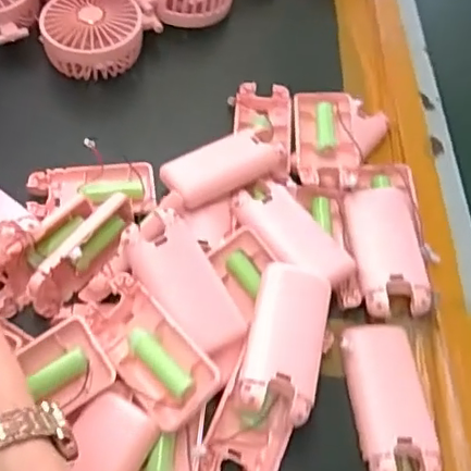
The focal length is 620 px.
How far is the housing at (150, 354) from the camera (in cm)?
37.3
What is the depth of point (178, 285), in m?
0.384
